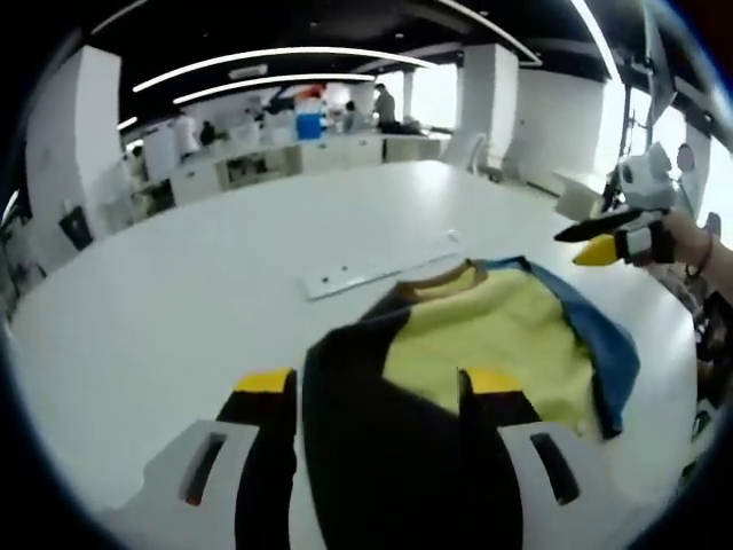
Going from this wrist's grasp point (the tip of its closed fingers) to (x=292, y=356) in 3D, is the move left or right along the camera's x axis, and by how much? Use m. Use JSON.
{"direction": "left", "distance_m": 0.077}

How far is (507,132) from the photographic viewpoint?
329.3cm

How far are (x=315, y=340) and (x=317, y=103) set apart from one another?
20.284 ft

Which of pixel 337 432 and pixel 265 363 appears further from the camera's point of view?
pixel 265 363

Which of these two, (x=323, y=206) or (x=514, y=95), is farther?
(x=514, y=95)

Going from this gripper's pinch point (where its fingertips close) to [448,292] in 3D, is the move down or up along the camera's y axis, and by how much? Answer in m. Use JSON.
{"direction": "up", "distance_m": 0.024}

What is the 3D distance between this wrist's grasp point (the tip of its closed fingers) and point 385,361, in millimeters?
91

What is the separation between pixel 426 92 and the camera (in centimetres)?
425.4

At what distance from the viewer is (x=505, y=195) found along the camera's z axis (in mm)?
664

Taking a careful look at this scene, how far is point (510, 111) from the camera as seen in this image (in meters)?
3.086

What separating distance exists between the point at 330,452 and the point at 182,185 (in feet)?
6.959

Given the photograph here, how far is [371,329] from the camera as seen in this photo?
0.221m

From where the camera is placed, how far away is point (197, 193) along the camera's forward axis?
4.976 feet

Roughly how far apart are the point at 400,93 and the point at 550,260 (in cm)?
605.1

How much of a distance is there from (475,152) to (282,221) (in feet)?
7.748

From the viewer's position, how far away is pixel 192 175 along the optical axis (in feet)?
4.673

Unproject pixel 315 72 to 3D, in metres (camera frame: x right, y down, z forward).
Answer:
(-1.514, -4.983, 4.518)

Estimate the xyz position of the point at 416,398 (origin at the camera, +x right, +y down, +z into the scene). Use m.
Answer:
(0.032, 0.101, 0.172)

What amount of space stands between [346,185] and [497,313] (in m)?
0.532

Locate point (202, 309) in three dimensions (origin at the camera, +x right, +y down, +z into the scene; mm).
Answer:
(-222, 51, 252)

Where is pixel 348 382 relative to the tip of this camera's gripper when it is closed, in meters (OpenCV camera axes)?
(-0.019, 0.039, 0.055)

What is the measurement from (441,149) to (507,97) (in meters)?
2.168

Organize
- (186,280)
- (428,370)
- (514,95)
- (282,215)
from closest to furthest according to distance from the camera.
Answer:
1. (428,370)
2. (186,280)
3. (282,215)
4. (514,95)

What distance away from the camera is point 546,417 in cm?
12.1

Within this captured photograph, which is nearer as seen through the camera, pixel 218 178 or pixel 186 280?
pixel 186 280

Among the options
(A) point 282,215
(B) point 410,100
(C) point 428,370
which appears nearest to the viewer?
(C) point 428,370

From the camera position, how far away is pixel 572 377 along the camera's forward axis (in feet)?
0.509
